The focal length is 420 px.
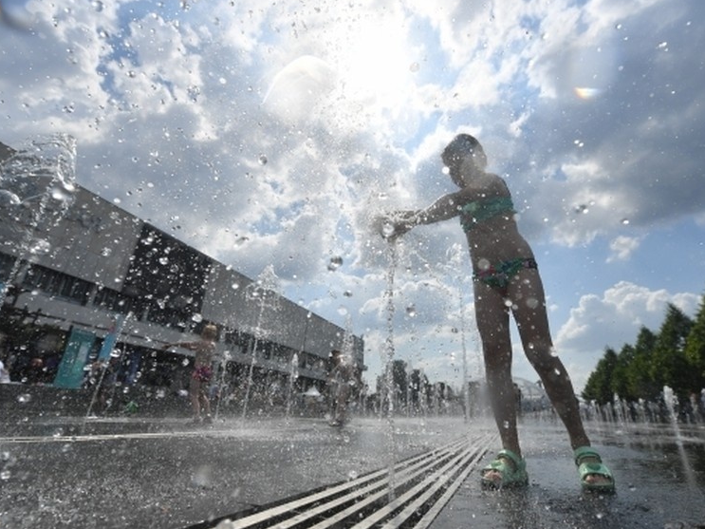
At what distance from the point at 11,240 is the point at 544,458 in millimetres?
30740

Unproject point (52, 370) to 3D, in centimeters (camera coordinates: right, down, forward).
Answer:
(-1639, 580, 2410)

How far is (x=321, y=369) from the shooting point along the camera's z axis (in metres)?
60.8

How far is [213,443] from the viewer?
4125 millimetres

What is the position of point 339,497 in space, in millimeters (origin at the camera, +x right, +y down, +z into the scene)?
(-53, 1040, 1913)

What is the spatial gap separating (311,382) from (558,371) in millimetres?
58533

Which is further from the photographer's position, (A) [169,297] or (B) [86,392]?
(A) [169,297]

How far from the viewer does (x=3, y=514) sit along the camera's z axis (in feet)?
4.60

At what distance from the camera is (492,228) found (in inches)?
121

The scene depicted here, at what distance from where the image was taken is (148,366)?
35225 mm

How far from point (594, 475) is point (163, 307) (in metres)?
40.6

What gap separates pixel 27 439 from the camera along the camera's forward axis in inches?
146

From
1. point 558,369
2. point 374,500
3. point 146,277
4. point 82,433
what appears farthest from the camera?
point 146,277

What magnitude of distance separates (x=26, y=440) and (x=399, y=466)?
3.09m

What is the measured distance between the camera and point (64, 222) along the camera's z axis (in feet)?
91.8

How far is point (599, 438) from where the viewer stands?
7.21m

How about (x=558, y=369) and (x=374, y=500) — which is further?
(x=558, y=369)

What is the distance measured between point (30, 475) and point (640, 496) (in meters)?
2.95

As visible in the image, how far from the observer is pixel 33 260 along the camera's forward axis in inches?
1047

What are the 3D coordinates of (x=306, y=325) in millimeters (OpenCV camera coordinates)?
(-5857, 7991, 56008)

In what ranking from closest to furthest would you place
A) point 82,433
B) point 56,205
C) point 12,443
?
point 12,443 → point 82,433 → point 56,205

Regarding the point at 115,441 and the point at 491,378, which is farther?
the point at 115,441

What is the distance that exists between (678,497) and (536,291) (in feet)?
4.25
